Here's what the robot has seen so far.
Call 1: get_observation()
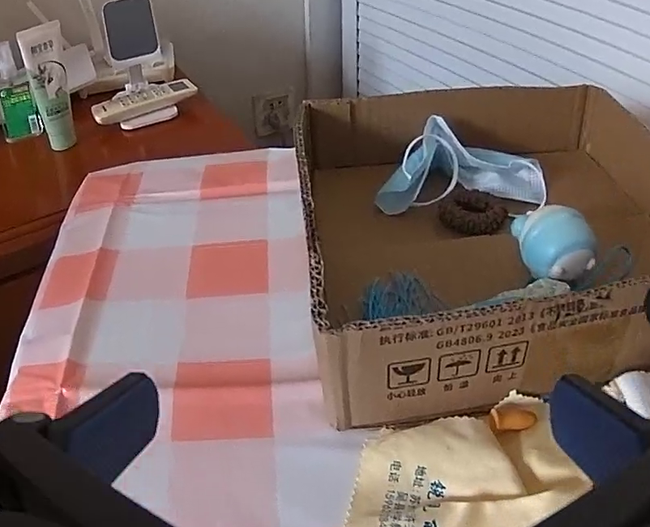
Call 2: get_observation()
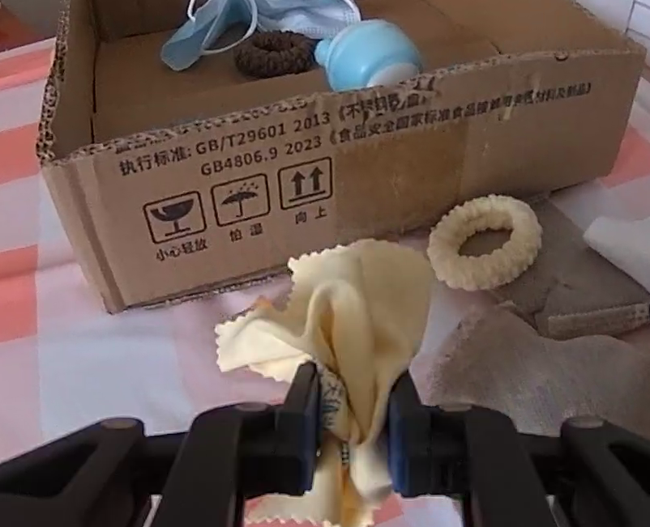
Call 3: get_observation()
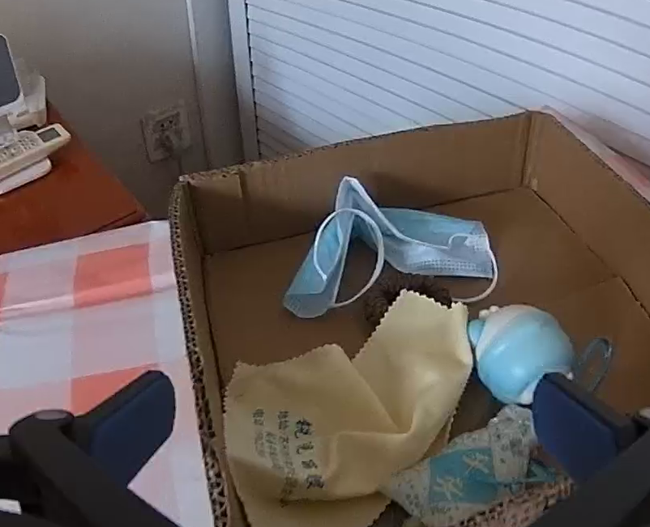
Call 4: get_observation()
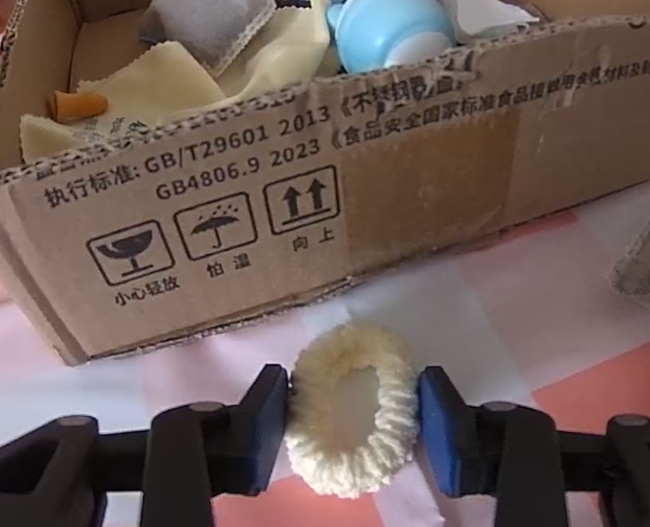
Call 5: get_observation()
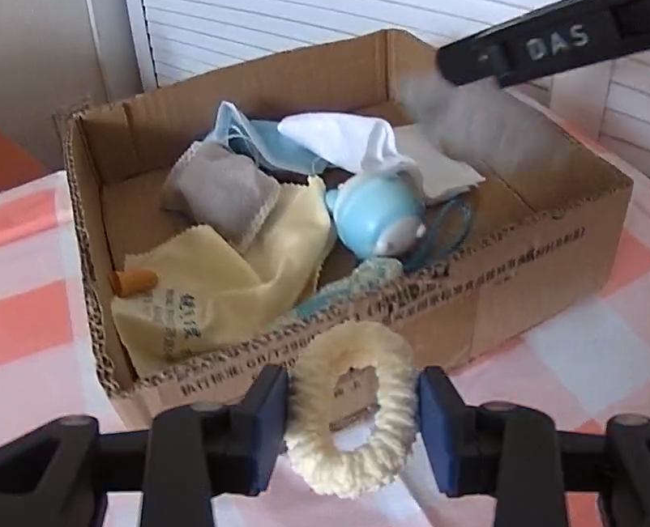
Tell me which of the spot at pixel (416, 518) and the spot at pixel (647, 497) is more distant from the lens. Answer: The spot at pixel (416, 518)
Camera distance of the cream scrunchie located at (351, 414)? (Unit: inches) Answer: Around 10.5 inches
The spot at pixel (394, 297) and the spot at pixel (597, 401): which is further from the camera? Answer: The spot at pixel (597, 401)
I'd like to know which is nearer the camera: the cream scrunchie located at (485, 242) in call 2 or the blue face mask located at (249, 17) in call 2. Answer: The cream scrunchie
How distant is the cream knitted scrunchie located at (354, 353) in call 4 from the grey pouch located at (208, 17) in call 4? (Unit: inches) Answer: Around 6.7 inches
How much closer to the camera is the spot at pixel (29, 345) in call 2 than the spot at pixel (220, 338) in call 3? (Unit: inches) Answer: 4.4 inches
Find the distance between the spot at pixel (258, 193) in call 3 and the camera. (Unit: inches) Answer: Around 14.5 inches
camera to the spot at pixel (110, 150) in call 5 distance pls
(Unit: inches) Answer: Around 15.6 inches
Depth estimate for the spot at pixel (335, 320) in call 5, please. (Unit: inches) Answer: Around 8.7 inches
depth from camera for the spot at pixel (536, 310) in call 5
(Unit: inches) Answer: Around 11.3 inches
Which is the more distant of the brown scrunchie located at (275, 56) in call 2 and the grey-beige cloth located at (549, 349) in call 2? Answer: The brown scrunchie
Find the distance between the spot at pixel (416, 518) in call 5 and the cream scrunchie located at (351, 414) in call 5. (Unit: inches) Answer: Around 2.2 inches
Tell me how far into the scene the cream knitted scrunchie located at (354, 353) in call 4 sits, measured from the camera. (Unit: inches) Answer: Around 6.0 inches
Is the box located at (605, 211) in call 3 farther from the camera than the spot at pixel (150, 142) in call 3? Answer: No
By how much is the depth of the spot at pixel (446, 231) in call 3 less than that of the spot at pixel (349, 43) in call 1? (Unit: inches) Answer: 27.4 inches
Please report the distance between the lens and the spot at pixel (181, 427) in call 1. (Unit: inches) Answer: Around 12.2 inches
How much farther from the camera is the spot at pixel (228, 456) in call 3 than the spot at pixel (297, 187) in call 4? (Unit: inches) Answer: 3.0 inches
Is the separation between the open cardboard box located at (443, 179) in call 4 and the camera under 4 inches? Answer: No
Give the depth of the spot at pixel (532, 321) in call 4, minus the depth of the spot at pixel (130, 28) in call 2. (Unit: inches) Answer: -7.7 inches
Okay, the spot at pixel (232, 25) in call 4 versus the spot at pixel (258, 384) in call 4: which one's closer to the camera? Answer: The spot at pixel (258, 384) in call 4
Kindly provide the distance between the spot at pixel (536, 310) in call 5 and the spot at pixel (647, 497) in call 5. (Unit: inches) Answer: Around 9.0 inches
